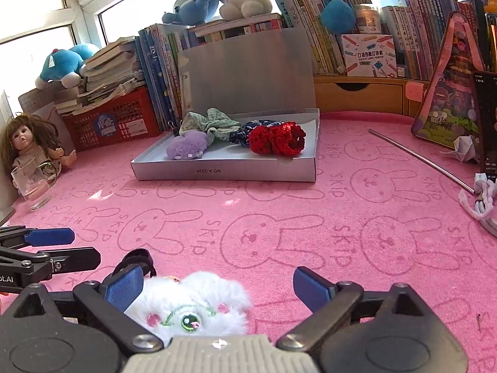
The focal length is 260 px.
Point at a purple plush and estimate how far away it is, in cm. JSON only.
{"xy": [190, 145], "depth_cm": 43.6}
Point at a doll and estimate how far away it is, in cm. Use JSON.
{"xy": [28, 137], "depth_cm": 54.4}
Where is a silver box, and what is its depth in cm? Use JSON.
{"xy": [224, 161], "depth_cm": 34.0}
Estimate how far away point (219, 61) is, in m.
0.522
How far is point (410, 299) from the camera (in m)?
0.066
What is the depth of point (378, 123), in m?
0.434
